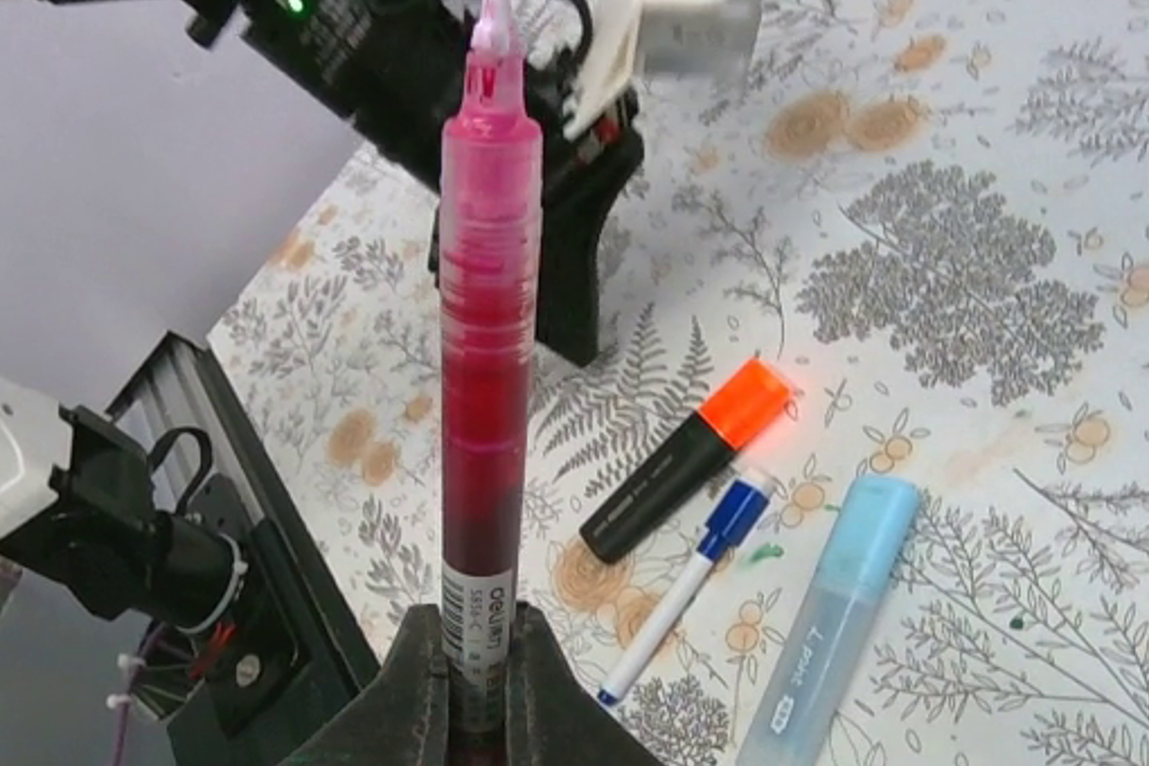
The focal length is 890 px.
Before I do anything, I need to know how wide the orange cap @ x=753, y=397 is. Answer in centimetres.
Approx. 2.3 centimetres.
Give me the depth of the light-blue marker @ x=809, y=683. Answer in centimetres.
Approx. 29.8 centimetres.
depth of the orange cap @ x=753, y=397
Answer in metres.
Approx. 0.360 metres.
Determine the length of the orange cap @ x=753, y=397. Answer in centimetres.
Approx. 3.4 centimetres.
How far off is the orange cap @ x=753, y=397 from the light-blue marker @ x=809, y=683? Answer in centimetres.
Approx. 12.2 centimetres.
